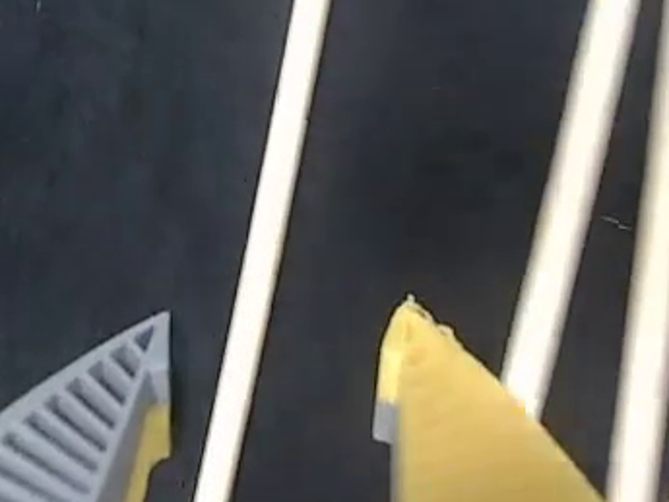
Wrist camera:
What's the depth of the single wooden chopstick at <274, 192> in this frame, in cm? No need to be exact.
approximately 18 cm
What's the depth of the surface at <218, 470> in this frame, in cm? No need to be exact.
approximately 19 cm
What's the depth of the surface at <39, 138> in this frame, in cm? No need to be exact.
approximately 18 cm
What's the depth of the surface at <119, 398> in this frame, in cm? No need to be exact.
approximately 11 cm
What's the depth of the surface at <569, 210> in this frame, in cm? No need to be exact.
approximately 19 cm
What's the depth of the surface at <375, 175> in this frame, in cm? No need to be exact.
approximately 18 cm
